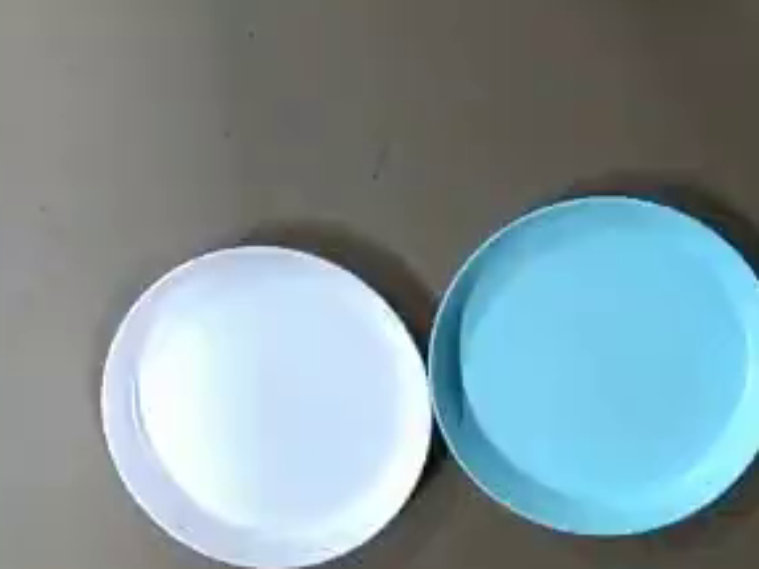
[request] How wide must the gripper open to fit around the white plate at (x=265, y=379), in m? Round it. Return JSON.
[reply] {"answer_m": 0.18}
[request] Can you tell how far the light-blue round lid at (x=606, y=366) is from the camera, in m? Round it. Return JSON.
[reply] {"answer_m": 0.55}
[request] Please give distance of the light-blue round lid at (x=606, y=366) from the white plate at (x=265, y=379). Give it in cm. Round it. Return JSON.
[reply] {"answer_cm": 19}
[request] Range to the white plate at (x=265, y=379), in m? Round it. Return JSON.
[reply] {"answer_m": 0.57}
